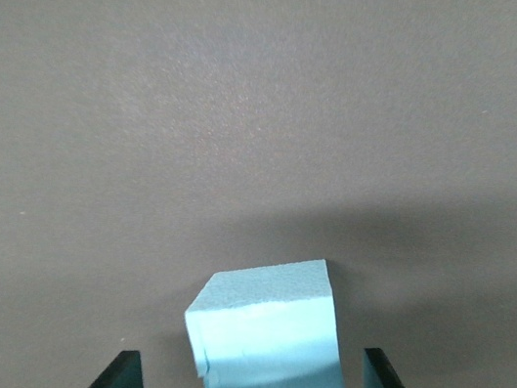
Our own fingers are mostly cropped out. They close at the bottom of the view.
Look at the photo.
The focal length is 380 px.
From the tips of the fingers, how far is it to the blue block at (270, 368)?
Roughly 29 millimetres.
